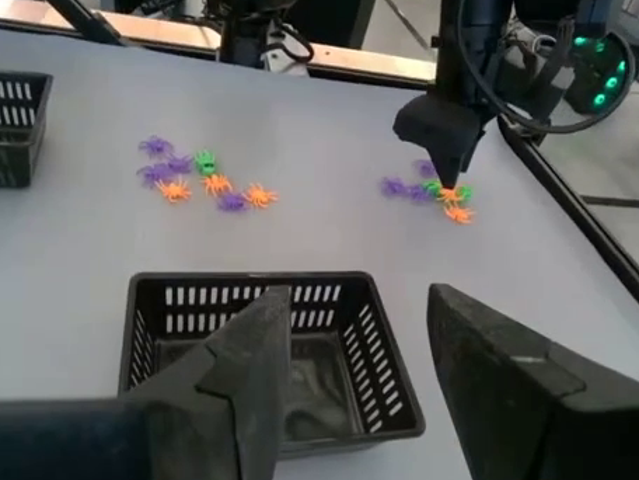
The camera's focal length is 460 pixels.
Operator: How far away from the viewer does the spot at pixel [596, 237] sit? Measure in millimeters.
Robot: Approximately 453 millimeters.
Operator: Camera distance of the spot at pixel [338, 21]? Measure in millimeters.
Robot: Approximately 2361 millimeters.
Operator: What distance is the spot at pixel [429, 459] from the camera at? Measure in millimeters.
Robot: Approximately 274 millimeters.
